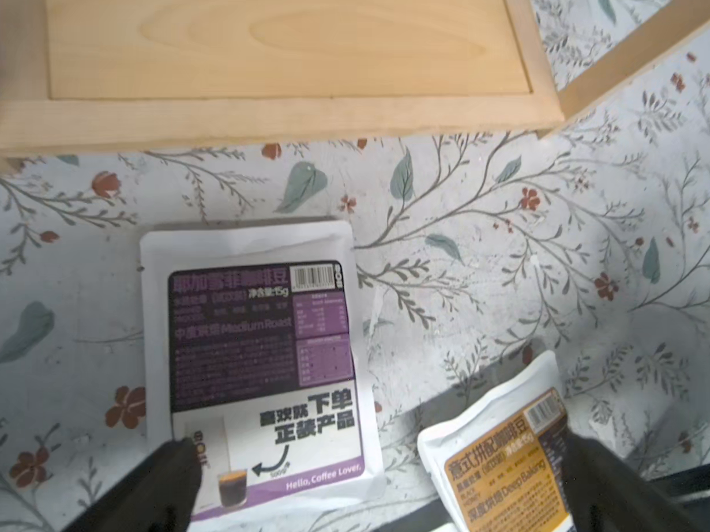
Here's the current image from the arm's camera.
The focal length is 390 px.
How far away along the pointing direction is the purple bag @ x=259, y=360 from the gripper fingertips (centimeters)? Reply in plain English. Only counting the approach direction, the purple bag @ x=259, y=360 is forward of the fingertip plane by 6.7 centimeters.
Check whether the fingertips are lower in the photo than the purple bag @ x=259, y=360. Yes.
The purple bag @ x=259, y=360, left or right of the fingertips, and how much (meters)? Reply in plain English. Lining my fingers up with the purple bag @ x=259, y=360 takes a sideways move of 0.050 meters to the left.
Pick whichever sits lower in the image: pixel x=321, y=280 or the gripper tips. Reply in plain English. The gripper tips are lower in the image.
